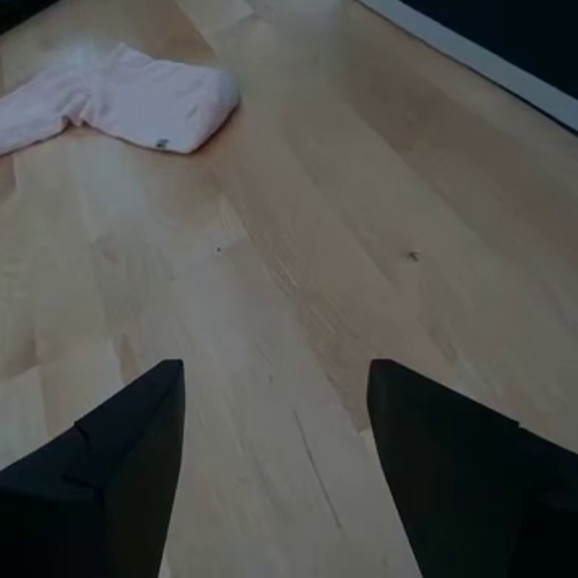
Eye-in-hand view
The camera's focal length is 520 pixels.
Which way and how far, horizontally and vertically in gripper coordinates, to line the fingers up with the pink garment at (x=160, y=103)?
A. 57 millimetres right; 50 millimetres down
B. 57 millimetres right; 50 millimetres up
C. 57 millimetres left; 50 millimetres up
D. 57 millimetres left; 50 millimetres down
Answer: C. 57 millimetres left; 50 millimetres up
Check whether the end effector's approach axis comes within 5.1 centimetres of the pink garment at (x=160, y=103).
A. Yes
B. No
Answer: B. No
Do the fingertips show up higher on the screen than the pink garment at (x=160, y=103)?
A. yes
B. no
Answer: B. no
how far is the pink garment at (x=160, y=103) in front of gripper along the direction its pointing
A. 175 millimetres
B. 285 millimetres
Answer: B. 285 millimetres
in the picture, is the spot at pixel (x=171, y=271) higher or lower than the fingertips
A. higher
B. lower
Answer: A. higher
